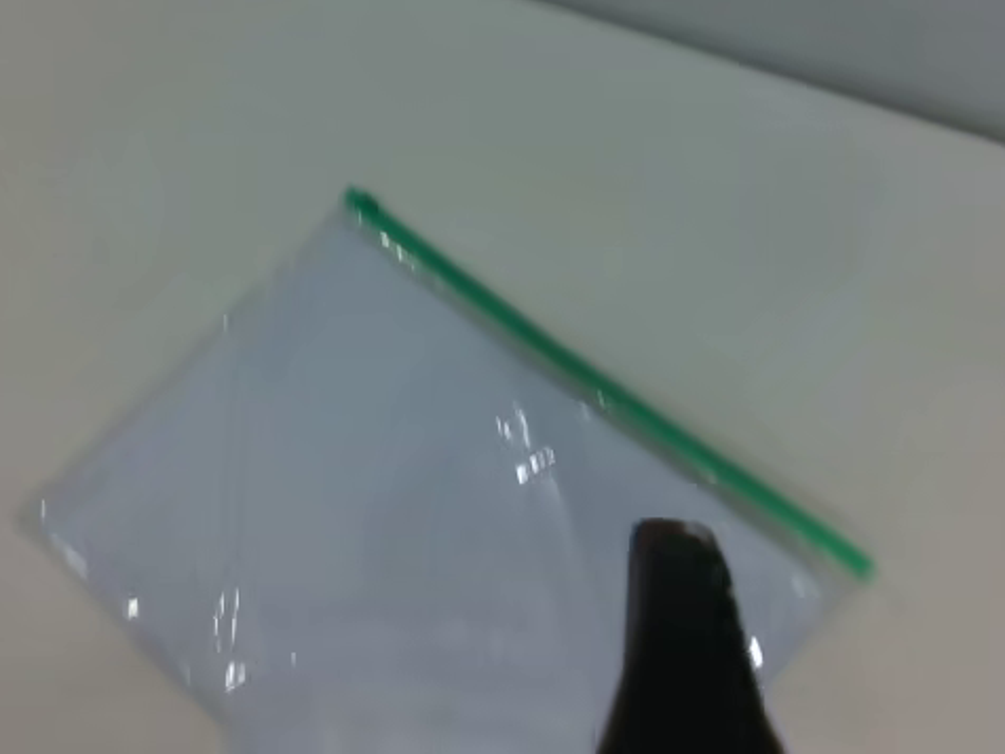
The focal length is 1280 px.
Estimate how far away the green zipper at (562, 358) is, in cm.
62.4
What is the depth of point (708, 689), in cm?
9.4
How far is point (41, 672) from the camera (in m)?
0.585
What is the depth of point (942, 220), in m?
0.633
